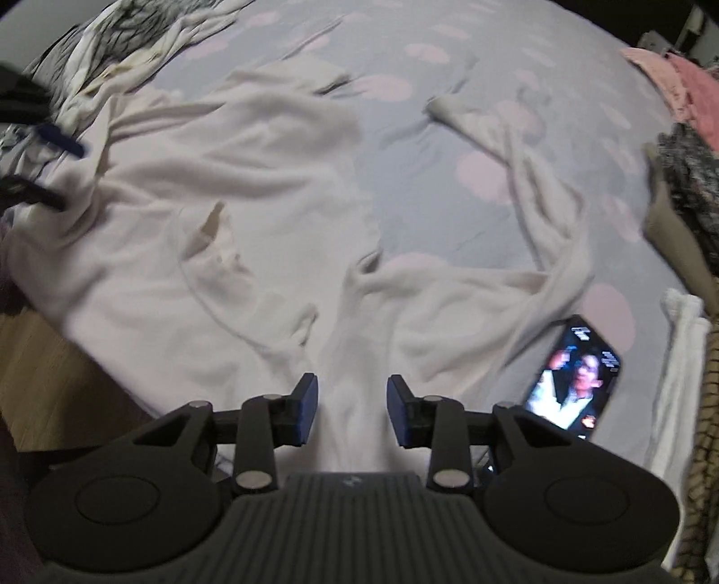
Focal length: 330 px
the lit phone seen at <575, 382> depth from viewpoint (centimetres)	23.4
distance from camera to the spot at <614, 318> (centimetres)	28.5
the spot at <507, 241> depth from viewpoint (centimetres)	30.6
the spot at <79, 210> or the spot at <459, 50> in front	spot at <79, 210>
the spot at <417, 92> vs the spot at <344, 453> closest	spot at <344, 453>
